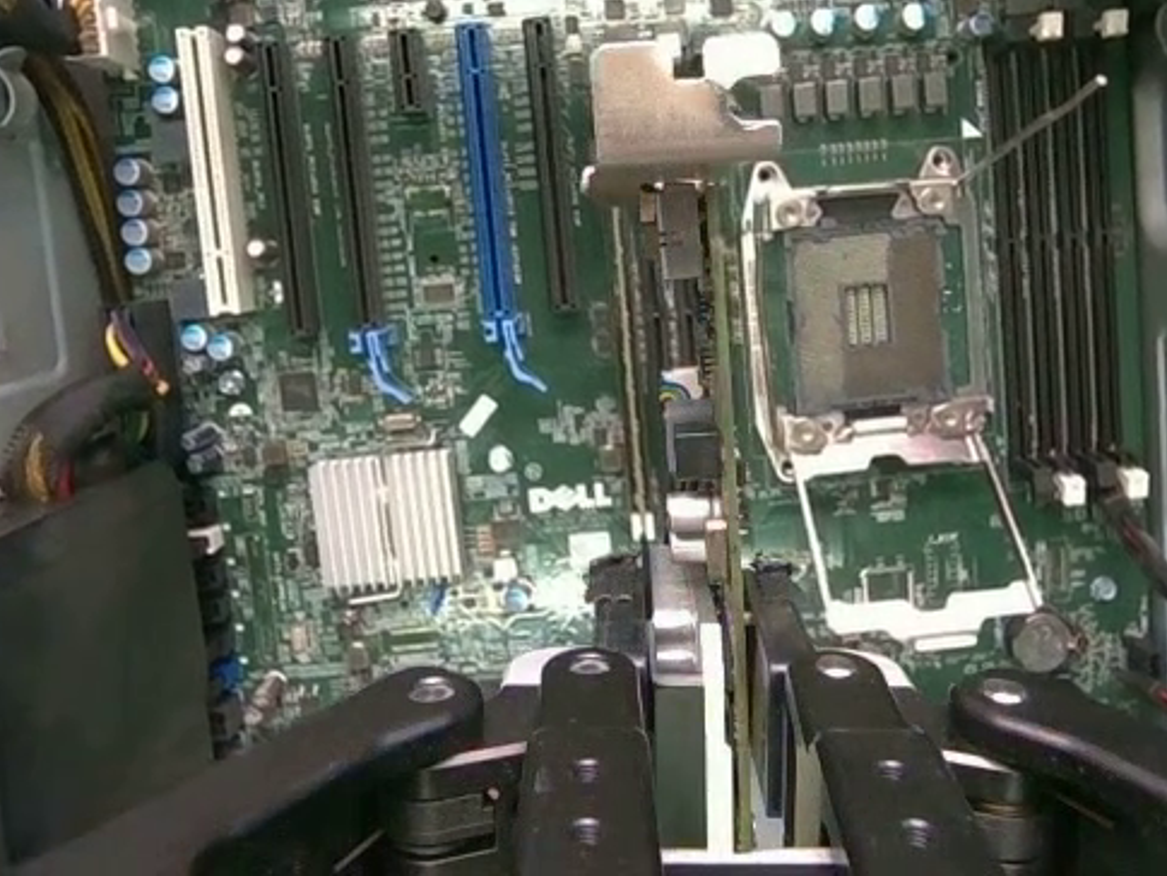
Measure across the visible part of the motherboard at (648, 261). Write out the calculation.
True span ≈ 31.6 cm
Opposite edges: (142, 290), (1132, 235)
Span in the image = √((1132 - 142)² + (290 - 235)²) = 992 px
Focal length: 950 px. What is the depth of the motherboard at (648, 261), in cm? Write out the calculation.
Distance = focal length × true span / span in the image = 950 × 31.6 / 992 = 30.3 cm
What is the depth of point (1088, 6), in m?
0.30
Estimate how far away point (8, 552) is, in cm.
20.1
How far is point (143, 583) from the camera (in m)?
0.25
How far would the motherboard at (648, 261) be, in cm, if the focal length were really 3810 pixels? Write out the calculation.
Distance = focal length × true span / span in the image = 3810 × 31.6 / 992 = 121.4 cm
